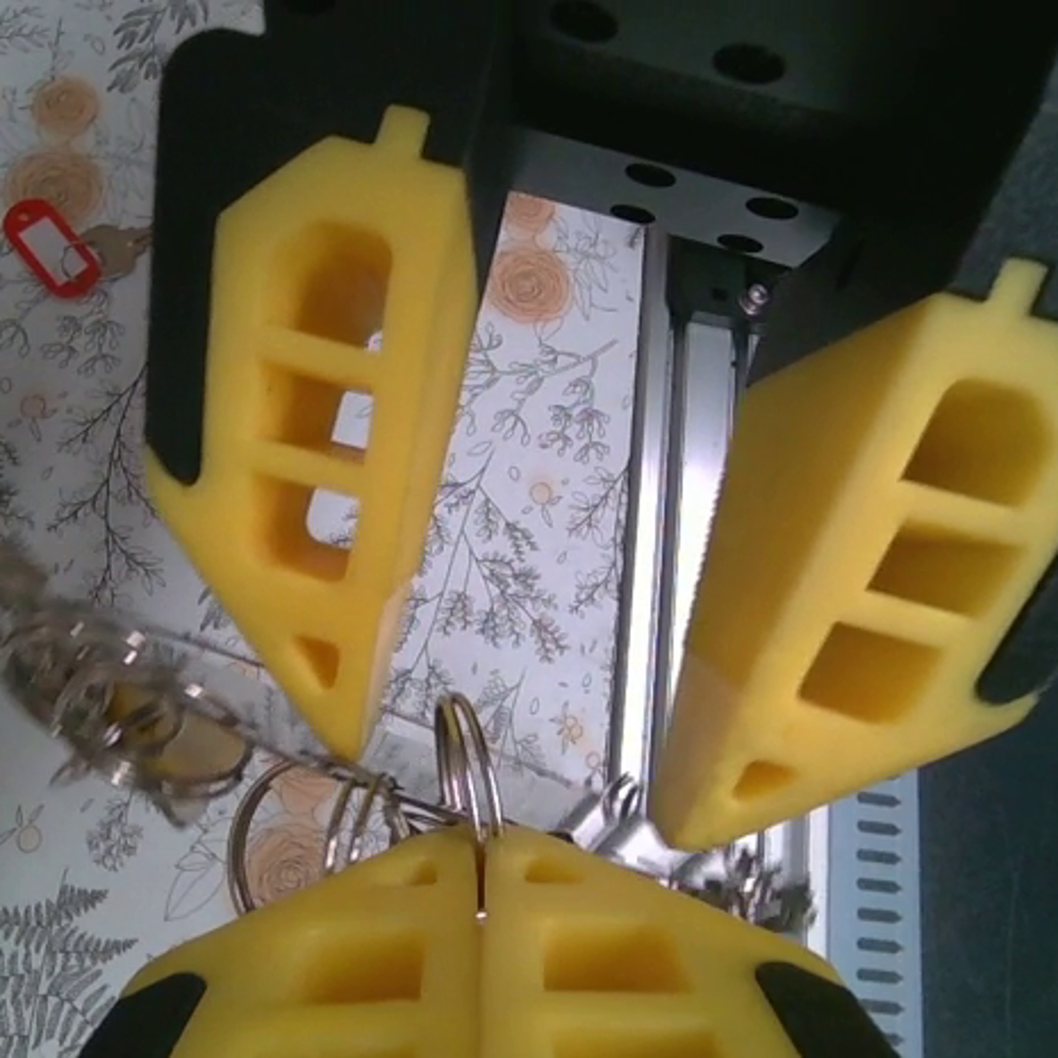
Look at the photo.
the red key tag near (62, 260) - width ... 2.2 centimeters.
